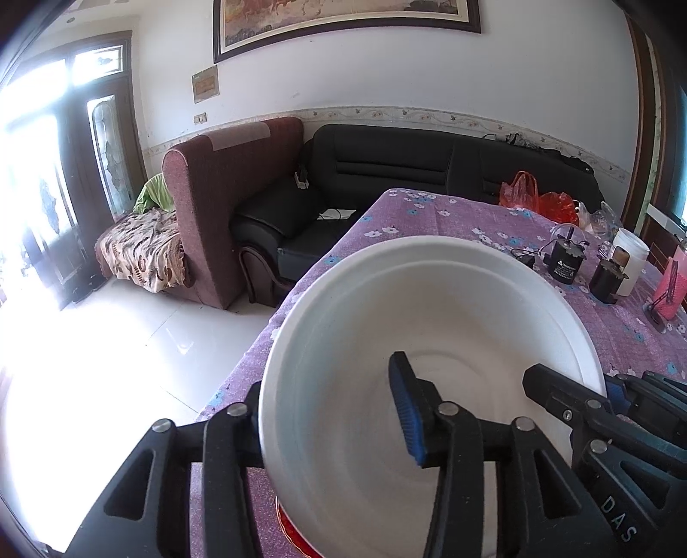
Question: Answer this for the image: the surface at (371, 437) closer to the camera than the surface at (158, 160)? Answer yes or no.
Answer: Yes

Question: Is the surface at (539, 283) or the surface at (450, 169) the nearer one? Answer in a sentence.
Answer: Of the surface at (450, 169) and the surface at (539, 283), the one nearer the lens is the surface at (539, 283).

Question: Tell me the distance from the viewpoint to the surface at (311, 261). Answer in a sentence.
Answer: The range from the camera to the surface at (311, 261) is 1119 mm.

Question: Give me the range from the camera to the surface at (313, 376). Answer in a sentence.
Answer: The distance between the camera and the surface at (313, 376) comes out to 95 mm.

